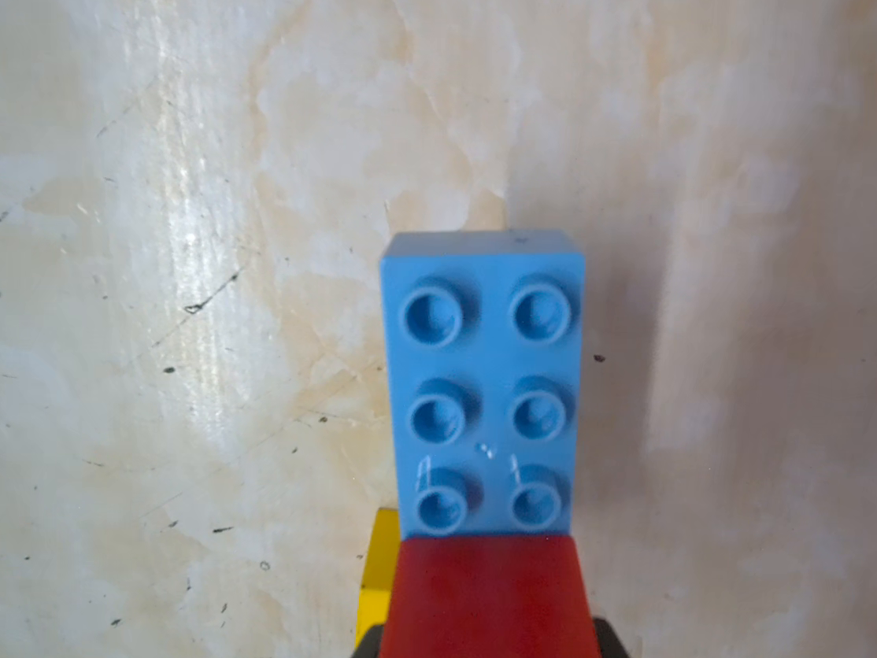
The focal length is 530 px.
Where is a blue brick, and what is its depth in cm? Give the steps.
Position in the image: (481, 290)
Endpoints: (389, 386), (578, 380)
Size in pixels = sqrt((578 - 389)^2 + (386 - 380)^2) = 189 px
Physical size: about 3.0 cm
Distance from the camera = focal length * physical size / size in pixels = 530 * 3.0 / 189 = 8.4 cm
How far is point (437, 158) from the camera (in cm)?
13.0
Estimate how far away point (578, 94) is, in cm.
12.7
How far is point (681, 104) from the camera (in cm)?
12.9
